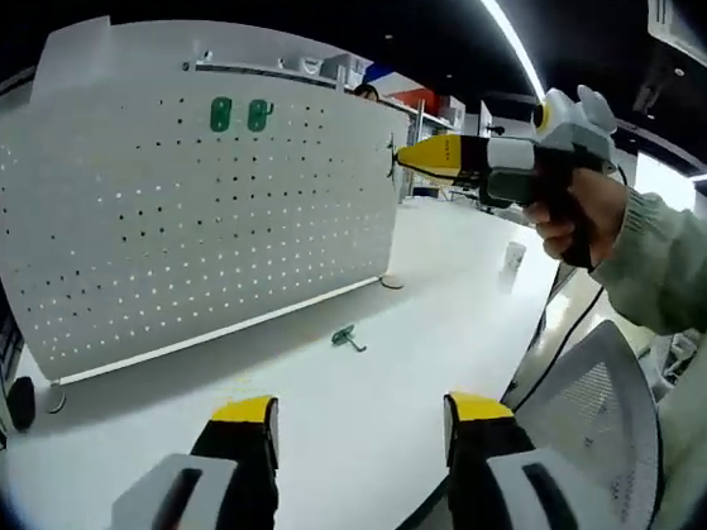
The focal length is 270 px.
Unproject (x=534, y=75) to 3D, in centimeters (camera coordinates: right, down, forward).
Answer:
(231.5, -248.7, 219.7)

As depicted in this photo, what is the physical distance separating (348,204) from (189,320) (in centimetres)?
32.2

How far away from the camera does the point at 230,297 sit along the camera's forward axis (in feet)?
1.189

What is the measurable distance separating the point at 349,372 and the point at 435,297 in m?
0.289

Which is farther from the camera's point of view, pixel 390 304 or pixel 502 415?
pixel 390 304

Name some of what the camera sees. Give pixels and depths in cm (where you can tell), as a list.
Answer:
- small green hook assembly (348,337): 39.7 cm
- white table (329,431): 24.7 cm
- white perforated mounting plate (190,204): 27.6 cm
- grey-green sleeve (664,261)

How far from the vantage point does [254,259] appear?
37.1 cm

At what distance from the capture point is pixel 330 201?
0.431 metres

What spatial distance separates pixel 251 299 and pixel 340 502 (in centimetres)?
30.9

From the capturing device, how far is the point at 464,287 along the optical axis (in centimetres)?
60.9

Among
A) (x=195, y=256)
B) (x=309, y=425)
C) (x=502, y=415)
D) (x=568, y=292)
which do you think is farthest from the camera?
(x=568, y=292)

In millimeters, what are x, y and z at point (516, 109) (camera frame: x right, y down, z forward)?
(3432, -3338, 4196)

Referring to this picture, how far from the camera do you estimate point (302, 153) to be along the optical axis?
35.9cm

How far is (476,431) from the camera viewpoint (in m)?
0.073

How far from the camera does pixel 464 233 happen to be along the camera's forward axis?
112.7 centimetres

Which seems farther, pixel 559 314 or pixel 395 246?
pixel 559 314

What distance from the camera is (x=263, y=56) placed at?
7.055ft

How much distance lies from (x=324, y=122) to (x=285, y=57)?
9.888ft
